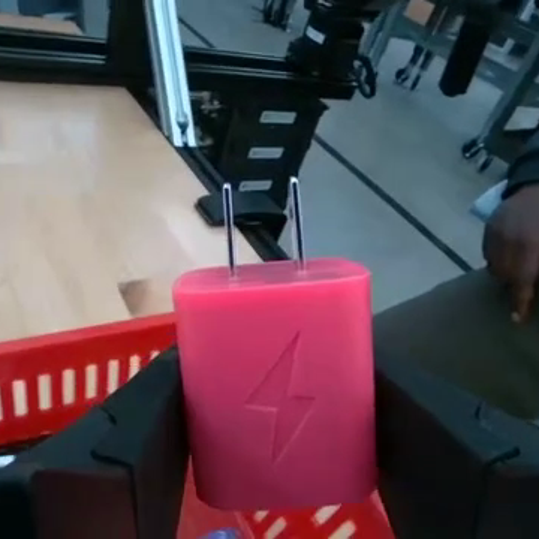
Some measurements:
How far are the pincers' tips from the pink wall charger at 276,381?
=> About 2.3 centimeters from the pink wall charger at 276,381.
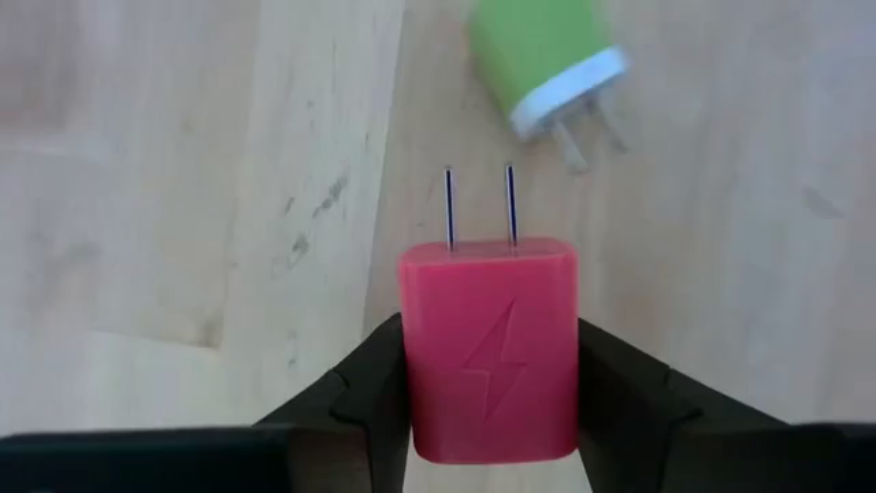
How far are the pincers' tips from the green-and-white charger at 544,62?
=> About 6.9 centimeters from the green-and-white charger at 544,62.
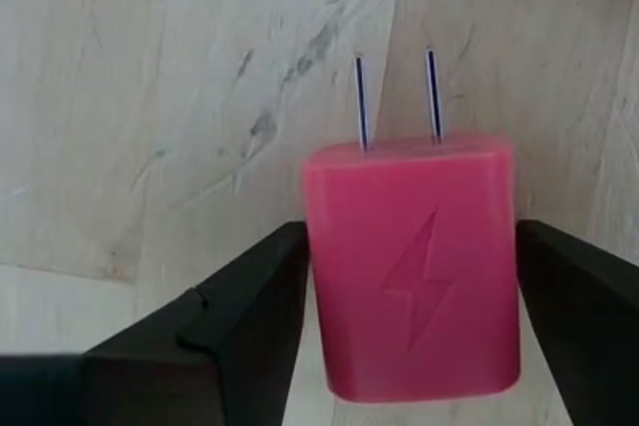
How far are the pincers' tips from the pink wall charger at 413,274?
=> About 2.3 centimeters from the pink wall charger at 413,274.
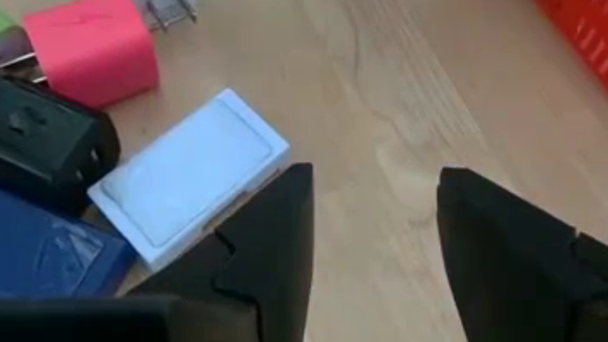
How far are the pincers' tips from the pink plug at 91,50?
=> About 12.9 centimeters from the pink plug at 91,50.
